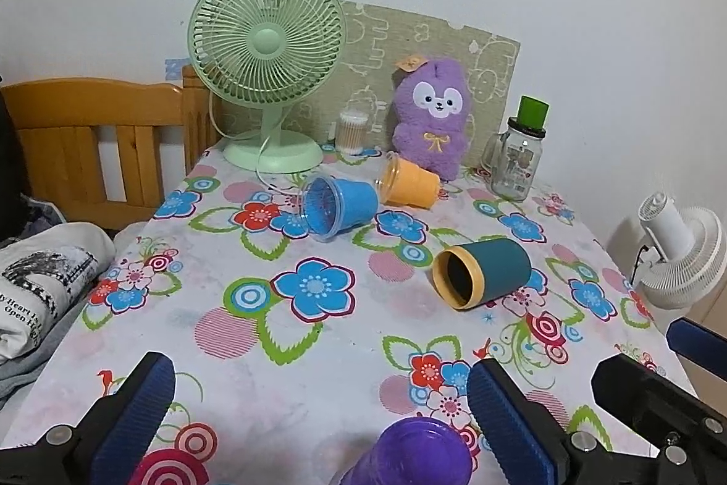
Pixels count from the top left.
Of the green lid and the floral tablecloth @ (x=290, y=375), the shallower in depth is the floral tablecloth.
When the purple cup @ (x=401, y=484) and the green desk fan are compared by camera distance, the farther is the green desk fan.
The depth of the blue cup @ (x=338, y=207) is 41.5 centimeters.
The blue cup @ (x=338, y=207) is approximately 9.3 centimeters in width.
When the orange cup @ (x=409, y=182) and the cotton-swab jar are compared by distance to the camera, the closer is the orange cup.
